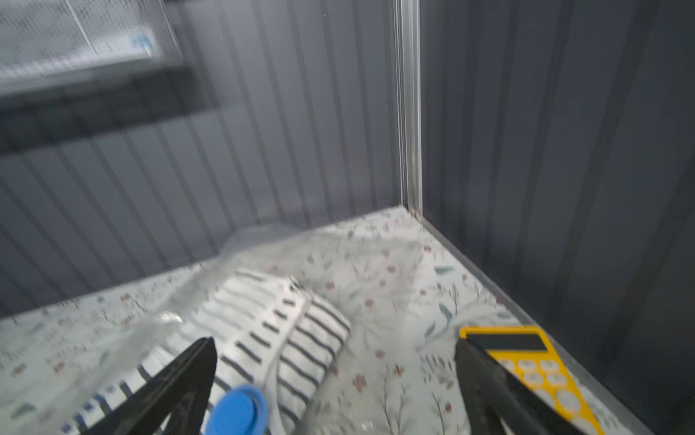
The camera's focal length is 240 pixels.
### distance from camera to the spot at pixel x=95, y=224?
49.2 cm.

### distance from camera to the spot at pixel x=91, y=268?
52.4 cm.

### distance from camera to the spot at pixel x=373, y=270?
41.1 cm.

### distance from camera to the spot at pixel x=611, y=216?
23.0 cm.

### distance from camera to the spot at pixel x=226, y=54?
42.1 cm.

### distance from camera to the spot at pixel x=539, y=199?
29.9 cm.

